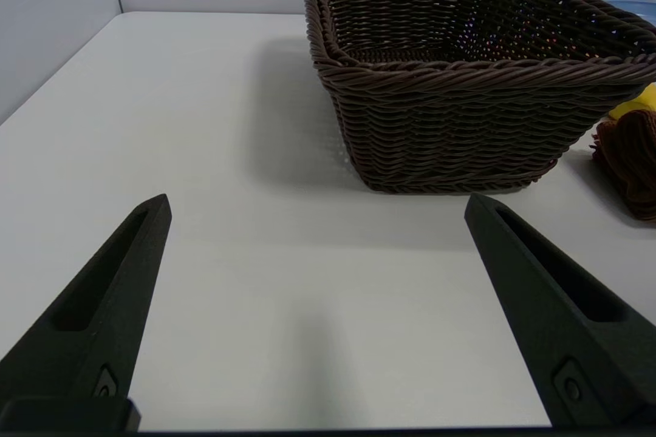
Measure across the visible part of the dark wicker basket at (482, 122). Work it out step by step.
Real size ≈ 16.2 cm
Edges: (330, 97), (634, 97)
Size in the image = 634 - 330 = 304 px
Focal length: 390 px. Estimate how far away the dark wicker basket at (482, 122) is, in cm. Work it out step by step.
Depth = focal length * real size / size in the image = 390 * 16.2 / 304 = 20.8 cm
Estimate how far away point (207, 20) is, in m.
0.570
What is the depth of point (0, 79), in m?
0.353
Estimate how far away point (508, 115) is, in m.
0.219
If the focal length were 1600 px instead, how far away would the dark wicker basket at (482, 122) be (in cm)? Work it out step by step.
Depth = focal length * real size / size in the image = 1600 * 16.2 / 304 = 85.3 cm
